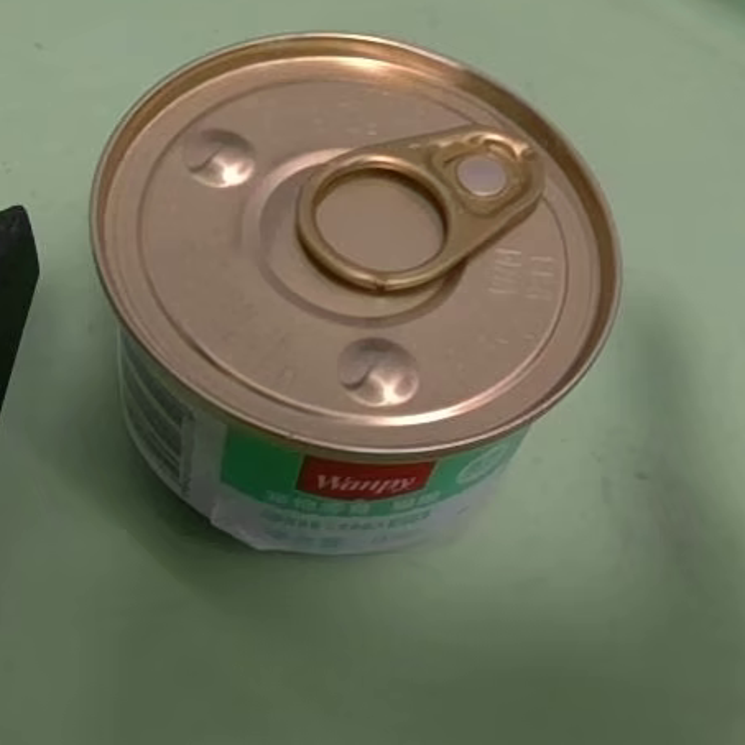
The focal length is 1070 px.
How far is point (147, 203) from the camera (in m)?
0.129
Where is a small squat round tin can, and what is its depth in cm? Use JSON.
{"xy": [356, 227], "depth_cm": 13.3}
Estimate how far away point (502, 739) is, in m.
0.132
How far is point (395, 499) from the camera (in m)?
0.127
